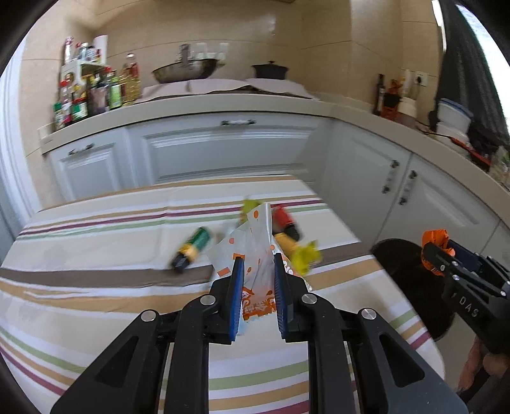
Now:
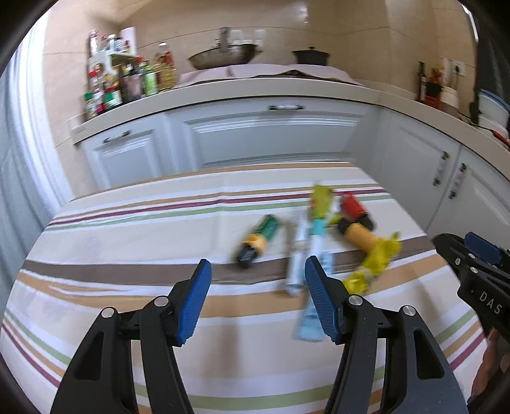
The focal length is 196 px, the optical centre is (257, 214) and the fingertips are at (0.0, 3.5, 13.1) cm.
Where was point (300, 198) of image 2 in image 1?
[236, 211]
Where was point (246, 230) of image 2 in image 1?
[183, 240]
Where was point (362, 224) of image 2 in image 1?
[287, 234]
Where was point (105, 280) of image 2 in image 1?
[70, 284]
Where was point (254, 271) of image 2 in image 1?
[186, 276]
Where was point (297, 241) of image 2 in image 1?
[222, 250]
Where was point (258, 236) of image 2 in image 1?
[190, 245]
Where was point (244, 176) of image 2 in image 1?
[189, 191]
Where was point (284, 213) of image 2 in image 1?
[215, 225]
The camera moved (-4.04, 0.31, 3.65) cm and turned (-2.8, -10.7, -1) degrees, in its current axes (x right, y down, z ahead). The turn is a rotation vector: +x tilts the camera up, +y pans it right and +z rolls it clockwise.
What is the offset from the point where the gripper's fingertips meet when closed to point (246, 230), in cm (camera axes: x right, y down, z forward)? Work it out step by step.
In image 1: (183, 240)
Lens distortion: too large to triangulate
Depth by eye: about 24.3 cm
Right of the camera = (x - centre x) * depth / focal length = (246 - 257) * 24.3 / 196 = -1.4 cm
Down from the camera = (y - centre y) * depth / focal length = (230 - 214) * 24.3 / 196 = 2.0 cm
From the fingertips = (right, down, depth) - fingertips = (-1.4, 2.0, 24.3) - (0.0, 3.5, 13.1) = (-1.4, -1.5, 11.2) cm
Between the fingers? no
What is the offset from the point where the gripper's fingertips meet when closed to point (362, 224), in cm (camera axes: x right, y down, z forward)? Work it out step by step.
In image 1: (287, 234)
Lens distortion: too large to triangulate
Depth by eye: about 22.1 cm
Right of the camera: about 13.2 cm
Down from the camera: about 1.4 cm
From the fingertips = (right, down, depth) - fingertips = (13.2, 1.4, 22.1) - (0.0, 3.5, 13.1) = (13.2, -2.1, 9.0) cm
Between the fingers? no
